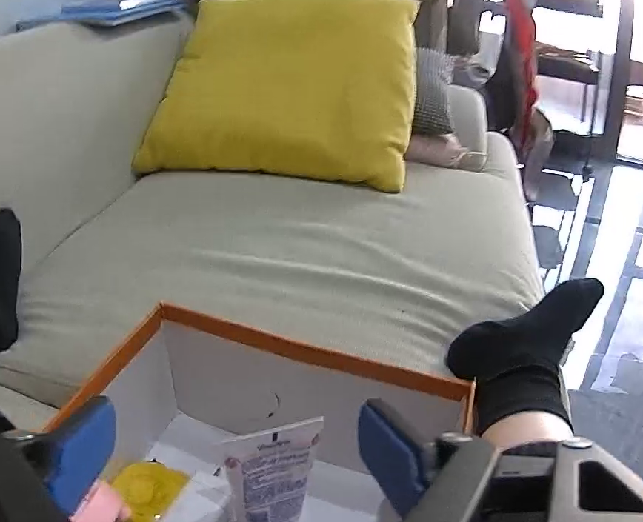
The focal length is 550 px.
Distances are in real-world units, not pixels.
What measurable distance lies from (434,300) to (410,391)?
25.6 centimetres

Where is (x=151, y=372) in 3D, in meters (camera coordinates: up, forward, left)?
(-0.078, 0.366, 0.118)

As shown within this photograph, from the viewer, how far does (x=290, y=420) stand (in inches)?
14.79

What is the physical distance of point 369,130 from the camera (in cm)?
80.1

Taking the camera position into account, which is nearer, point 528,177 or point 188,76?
point 188,76

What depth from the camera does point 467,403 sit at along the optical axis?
314 millimetres

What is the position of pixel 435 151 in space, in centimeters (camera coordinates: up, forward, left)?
(18.9, 93.1, -19.9)

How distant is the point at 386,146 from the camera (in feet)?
2.608

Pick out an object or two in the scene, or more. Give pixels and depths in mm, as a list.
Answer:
- box (305, 353): 337 mm
- tube (270, 477): 294 mm

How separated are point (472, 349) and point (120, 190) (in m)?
0.606

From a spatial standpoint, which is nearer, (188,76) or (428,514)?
(428,514)

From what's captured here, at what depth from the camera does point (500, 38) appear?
63.28 inches

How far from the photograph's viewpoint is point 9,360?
0.465 meters

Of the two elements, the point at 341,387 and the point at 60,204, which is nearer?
the point at 341,387

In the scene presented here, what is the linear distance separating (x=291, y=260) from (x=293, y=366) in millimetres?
285

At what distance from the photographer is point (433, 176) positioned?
86.6cm

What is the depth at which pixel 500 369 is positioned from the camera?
47.1 centimetres

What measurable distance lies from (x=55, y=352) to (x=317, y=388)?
280mm
